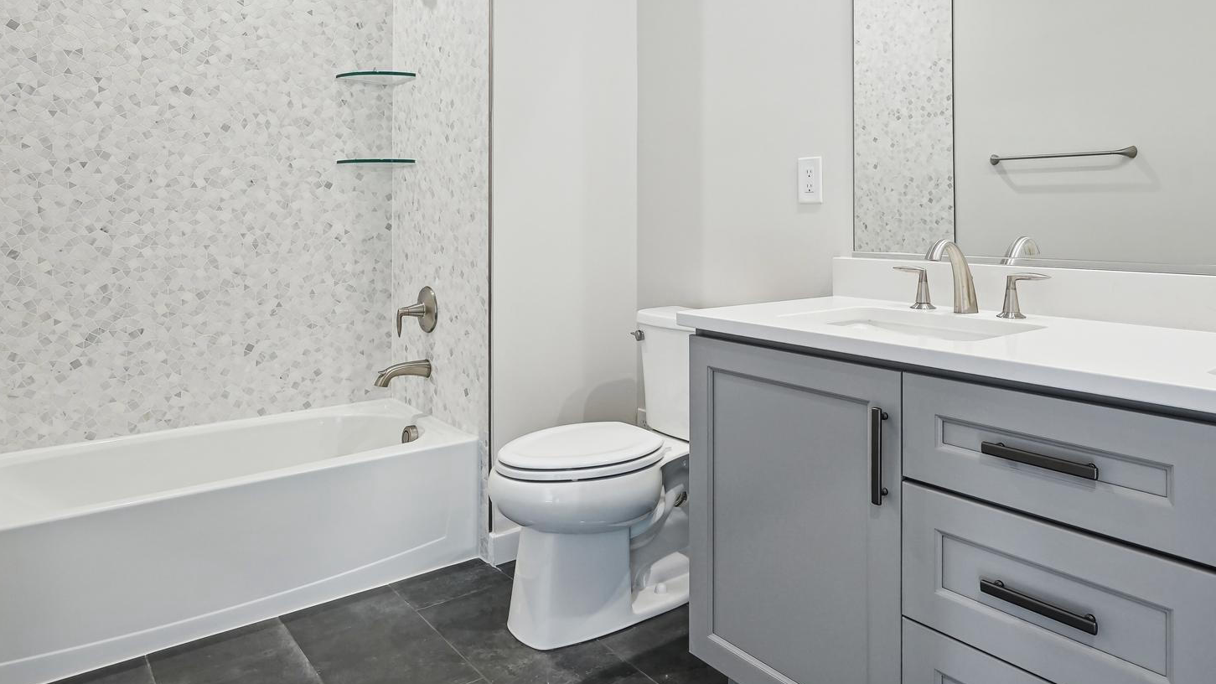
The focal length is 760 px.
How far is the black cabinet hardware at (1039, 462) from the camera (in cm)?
106.9
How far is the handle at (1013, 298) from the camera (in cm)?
156.0
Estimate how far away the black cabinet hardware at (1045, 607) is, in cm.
107.1
